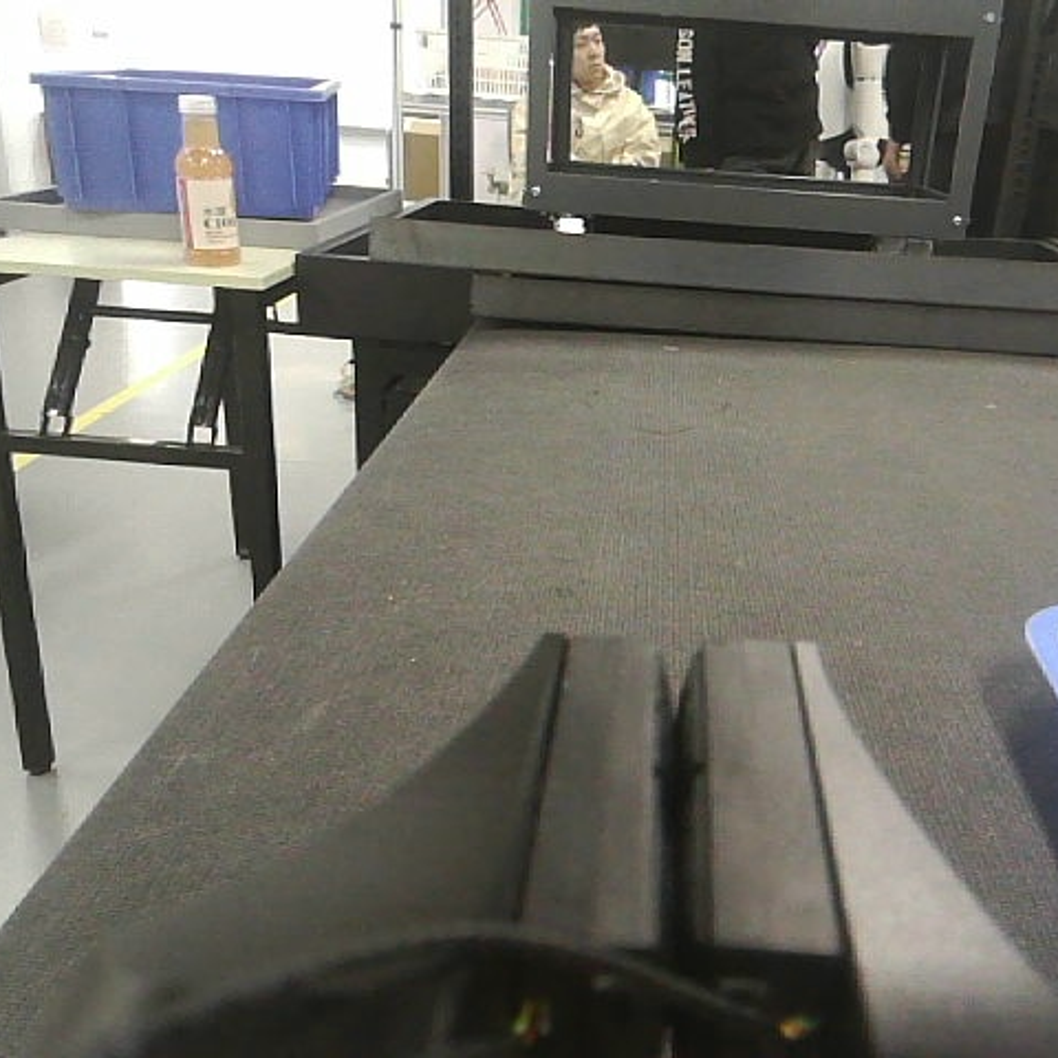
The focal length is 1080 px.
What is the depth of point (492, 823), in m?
0.079
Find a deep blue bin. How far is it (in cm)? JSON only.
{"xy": [120, 146], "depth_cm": 131.4}
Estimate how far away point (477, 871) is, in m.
0.073
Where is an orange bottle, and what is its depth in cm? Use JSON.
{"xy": [206, 181], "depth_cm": 127.6}
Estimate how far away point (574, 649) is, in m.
0.106
